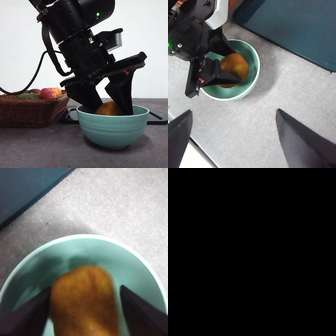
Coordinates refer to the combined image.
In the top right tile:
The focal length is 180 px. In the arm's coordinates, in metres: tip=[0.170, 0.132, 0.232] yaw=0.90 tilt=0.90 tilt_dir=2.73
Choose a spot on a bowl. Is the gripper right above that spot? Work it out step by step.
Bowl: pixel (253, 62)
Where the gripper would land: (271, 146)
Error right in the image ≈ -0.016 m
Error up in the image ≈ 0.146 m
Image right, in the arm's axes = (cos(yaw), sin(yaw)) = (cos(0.90), sin(0.90)) = (0.622, 0.783)
Image up, in the arm's axes = (-sin(yaw), cos(yaw)) = (-0.783, 0.622)
Move = error right × image right + error up × image up = -0.016 × (0.622, 0.783) + 0.146 × (-0.783, 0.622) = (-0.124, 0.078) m
Target = tip + move = (0.170, 0.132) + (-0.124, 0.078) = (0.046, 0.210) m
Length of the move = √((-0.124)² + 0.078²) = 0.146 m
Lined up (within 0.02 m)? 0.146 ≥ 0.02, so no
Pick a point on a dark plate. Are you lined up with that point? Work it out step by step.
Dark plate: pixel (298, 21)
Where the gripper would land: (271, 146)
Error right in the image ≈ 0.079 m
Error up in the image ≈ 0.240 m
Image right, in the arm's axes = (cos(yaw), sin(yaw)) = (cos(0.90), sin(0.90)) = (0.622, 0.783)
Image up, in the arm's axes = (-sin(yaw), cos(yaw)) = (-0.783, 0.622)
Move = error right × image right + error up × image up = 0.079 × (0.622, 0.783) + 0.240 × (-0.783, 0.622) = (-0.139, 0.211) m
Target = tip + move = (0.170, 0.132) + (-0.139, 0.211) = (0.031, 0.343) m
Length of the move = √((-0.139)² + 0.211²) = 0.253 m
Lined up (within 0.02 m)? 0.253 ≥ 0.02, so no
